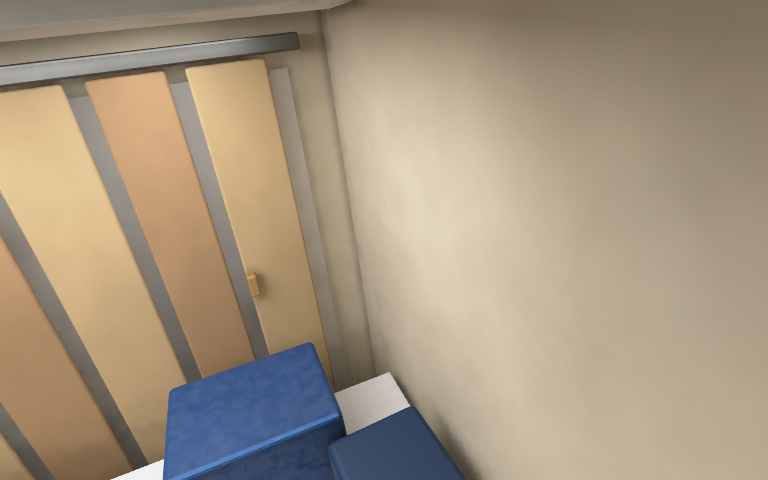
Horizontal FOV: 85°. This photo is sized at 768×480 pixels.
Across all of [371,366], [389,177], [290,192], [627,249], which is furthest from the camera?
[371,366]

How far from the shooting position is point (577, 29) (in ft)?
1.88

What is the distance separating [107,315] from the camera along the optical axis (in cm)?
161.3

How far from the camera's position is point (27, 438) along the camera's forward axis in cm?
167.5

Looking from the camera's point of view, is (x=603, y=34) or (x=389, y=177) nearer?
(x=603, y=34)

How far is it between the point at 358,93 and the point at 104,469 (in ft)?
6.36

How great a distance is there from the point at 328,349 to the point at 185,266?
890 millimetres

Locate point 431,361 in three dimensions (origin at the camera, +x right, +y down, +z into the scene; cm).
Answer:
(16.8, 42.9, 149.3)

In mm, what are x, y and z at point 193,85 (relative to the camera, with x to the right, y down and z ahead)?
(-647, -525, 1435)

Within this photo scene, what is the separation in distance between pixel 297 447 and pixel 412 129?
1086 mm

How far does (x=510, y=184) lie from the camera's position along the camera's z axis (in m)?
0.80

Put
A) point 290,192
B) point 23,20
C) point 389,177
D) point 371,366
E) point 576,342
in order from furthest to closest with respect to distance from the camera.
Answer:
point 371,366 > point 290,192 > point 389,177 > point 23,20 > point 576,342

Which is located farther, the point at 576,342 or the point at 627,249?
the point at 576,342

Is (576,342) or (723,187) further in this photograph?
(576,342)

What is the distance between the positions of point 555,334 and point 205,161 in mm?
1421

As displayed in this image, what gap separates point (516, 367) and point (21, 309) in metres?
1.67

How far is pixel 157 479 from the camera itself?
164.4 centimetres

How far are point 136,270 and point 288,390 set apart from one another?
0.73 m

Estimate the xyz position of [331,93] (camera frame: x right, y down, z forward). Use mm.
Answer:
(-218, -608, 1752)

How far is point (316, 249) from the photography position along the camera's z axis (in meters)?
1.98

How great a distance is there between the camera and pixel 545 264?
2.521ft

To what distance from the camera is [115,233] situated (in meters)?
1.52

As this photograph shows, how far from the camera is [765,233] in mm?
431
